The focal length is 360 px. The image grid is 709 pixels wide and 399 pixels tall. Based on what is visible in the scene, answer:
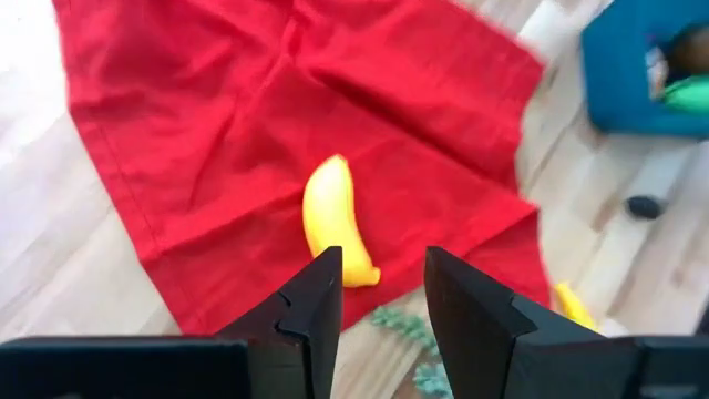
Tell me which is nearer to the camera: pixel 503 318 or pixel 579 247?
pixel 503 318

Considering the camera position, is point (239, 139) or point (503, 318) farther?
point (239, 139)

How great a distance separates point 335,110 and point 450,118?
3.69 inches

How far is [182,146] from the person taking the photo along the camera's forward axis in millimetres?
257

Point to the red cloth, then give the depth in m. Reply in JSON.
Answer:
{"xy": [277, 123], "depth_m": 0.267}

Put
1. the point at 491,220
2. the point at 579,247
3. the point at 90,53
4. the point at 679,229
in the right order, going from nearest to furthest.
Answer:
the point at 90,53 → the point at 491,220 → the point at 579,247 → the point at 679,229

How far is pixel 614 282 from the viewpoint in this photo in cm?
33.3

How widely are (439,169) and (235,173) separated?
0.522ft

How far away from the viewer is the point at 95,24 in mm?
238

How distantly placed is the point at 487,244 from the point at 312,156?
0.532 feet

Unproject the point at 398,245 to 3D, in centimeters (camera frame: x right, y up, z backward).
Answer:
(3.3, -3.4, -28.4)

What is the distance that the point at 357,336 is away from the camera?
0.27 meters

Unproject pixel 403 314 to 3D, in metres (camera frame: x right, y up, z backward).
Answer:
(0.037, -0.086, -0.278)

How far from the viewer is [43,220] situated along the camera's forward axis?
23.3cm

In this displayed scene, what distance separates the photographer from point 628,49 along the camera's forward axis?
0.30m

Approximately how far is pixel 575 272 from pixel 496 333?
0.32 m

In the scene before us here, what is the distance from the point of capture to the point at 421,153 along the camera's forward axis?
29.1cm

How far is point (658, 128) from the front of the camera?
323 millimetres

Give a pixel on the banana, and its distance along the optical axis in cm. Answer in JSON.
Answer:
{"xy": [336, 216], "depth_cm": 24.8}
